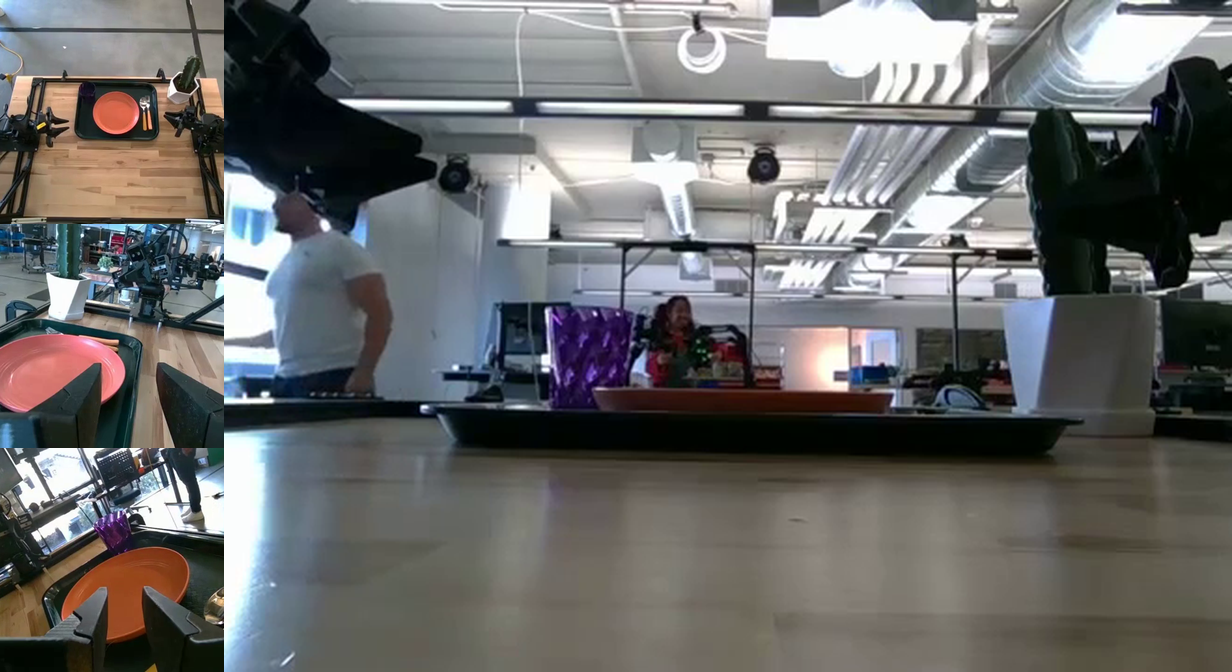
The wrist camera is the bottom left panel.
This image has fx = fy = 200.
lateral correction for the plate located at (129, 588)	3.4cm right
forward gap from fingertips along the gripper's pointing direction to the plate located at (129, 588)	27.1cm
